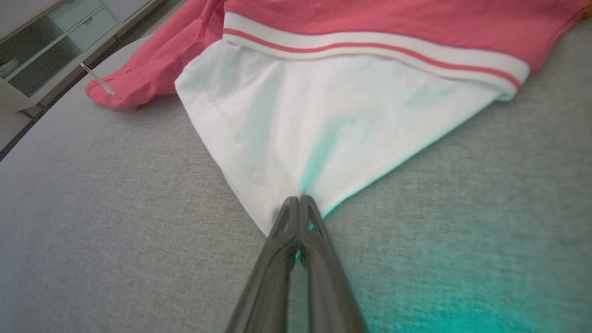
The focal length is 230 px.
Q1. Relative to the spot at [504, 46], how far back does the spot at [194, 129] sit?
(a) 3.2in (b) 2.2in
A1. (b) 2.2in

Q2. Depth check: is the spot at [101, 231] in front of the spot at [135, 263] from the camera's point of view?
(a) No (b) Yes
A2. (a) No

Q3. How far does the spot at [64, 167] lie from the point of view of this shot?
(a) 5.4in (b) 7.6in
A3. (b) 7.6in

